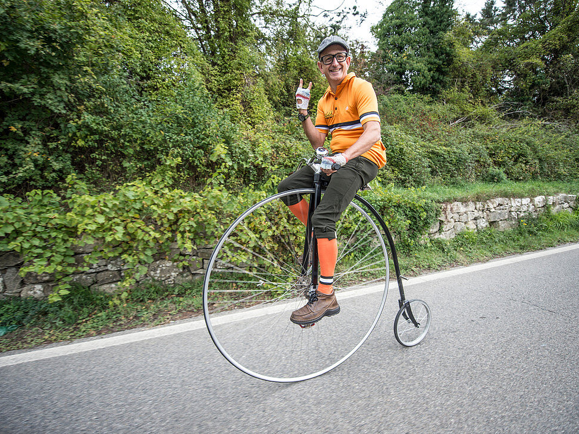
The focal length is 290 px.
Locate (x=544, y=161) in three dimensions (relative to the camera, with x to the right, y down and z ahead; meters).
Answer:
(9.06, -1.97, 10.12)

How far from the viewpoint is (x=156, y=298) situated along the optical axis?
10.9 feet

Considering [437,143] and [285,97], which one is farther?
[285,97]

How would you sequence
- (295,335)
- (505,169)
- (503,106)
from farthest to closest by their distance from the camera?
(503,106) > (505,169) > (295,335)

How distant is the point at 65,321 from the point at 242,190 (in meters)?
3.11

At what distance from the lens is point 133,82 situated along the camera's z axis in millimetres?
6150

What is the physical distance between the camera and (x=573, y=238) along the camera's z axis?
6.29 metres

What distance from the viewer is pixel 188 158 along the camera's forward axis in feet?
17.4

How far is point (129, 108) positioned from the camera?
5552mm

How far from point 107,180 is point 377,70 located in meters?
15.9

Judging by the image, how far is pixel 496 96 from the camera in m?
17.0

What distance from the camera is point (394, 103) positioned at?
512 inches

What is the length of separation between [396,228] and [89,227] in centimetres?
396

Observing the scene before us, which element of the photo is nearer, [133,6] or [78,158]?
[78,158]

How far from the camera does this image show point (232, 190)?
17.4 ft

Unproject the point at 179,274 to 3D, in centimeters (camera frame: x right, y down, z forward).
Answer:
(-130, 68, 353)

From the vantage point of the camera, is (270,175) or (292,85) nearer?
(270,175)

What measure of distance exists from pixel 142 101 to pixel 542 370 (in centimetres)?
697

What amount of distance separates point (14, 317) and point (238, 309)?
208cm

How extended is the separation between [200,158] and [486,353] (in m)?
4.89

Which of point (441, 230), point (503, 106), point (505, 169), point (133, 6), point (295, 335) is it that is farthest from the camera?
point (503, 106)

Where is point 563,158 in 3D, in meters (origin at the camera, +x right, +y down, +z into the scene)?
(10.03, -2.16, 10.38)

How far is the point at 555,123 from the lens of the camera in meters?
13.8
